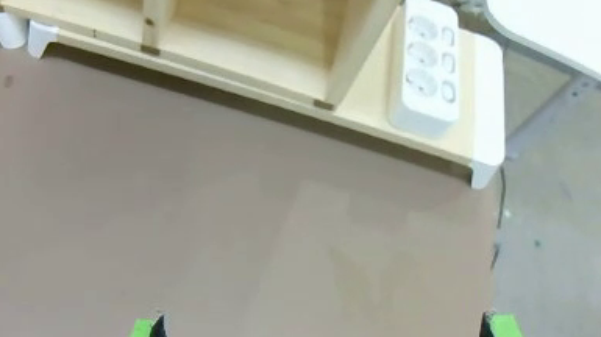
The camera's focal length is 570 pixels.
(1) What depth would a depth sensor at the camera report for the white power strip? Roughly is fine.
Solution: The white power strip sits about 60 cm away.
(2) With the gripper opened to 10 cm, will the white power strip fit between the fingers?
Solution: yes
